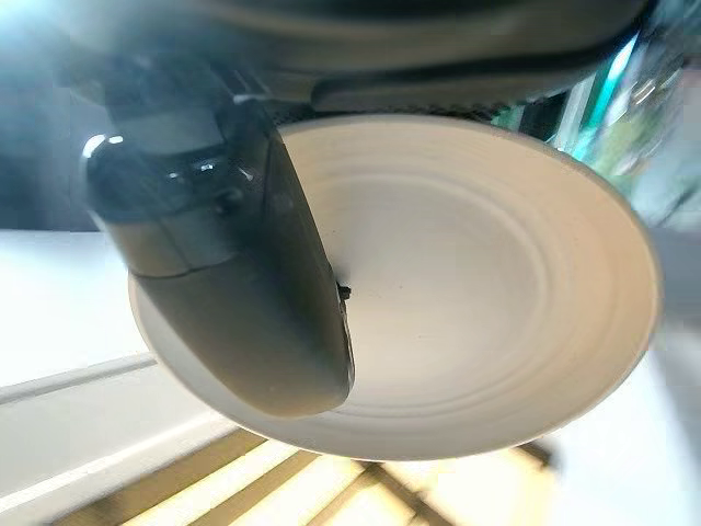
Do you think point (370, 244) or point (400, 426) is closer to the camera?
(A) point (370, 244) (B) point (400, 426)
A
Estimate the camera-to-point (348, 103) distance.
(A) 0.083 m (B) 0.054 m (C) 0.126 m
A
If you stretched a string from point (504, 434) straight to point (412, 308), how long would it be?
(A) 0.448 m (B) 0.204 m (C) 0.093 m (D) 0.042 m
C
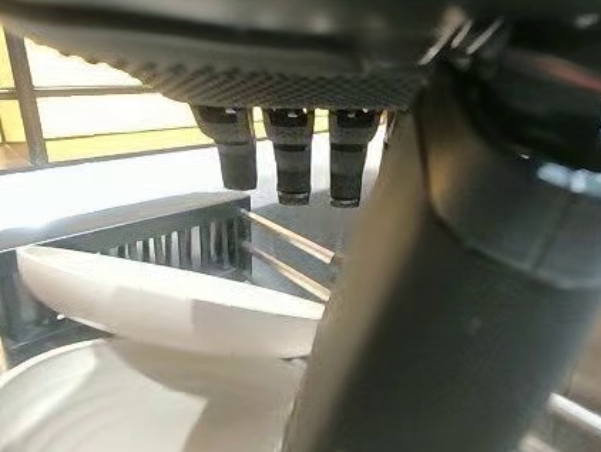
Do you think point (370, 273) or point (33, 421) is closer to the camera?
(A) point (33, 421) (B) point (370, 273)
B
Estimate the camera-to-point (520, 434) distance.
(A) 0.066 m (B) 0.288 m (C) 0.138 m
A
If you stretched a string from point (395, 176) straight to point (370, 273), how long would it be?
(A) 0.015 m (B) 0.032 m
A
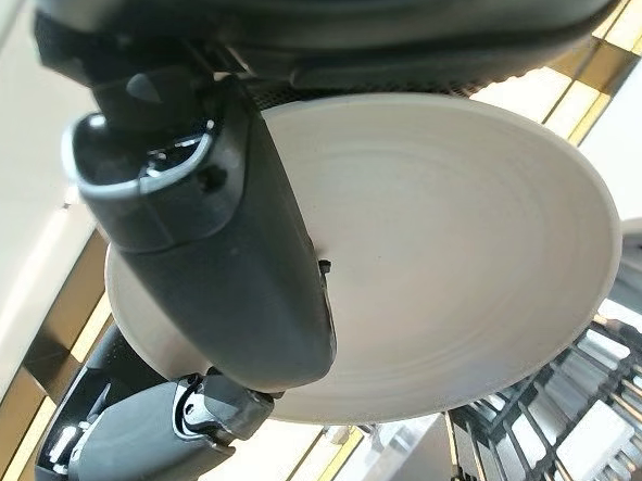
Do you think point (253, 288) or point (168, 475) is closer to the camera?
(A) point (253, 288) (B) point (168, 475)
A
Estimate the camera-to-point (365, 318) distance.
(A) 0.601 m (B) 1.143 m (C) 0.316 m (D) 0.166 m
D
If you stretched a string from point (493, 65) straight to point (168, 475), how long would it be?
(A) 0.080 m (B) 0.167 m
B
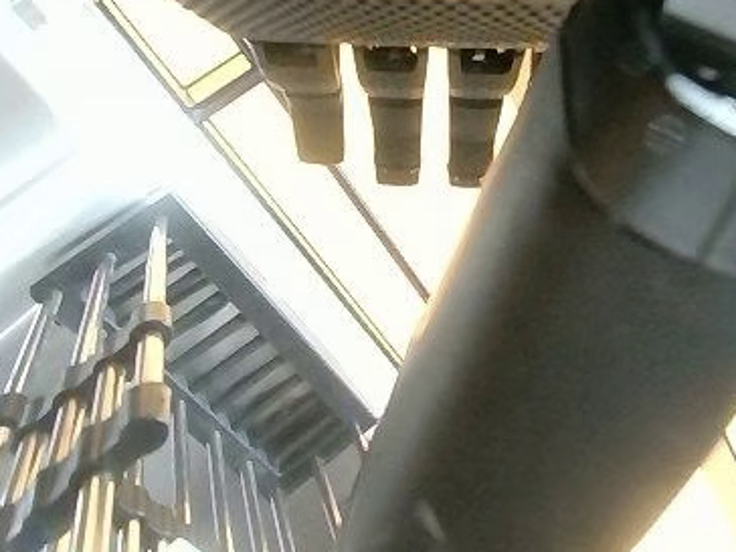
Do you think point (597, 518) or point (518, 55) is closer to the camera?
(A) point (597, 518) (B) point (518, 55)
A
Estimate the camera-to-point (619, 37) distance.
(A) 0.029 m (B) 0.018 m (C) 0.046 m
C
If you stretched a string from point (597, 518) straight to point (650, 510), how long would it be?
0.006 m.
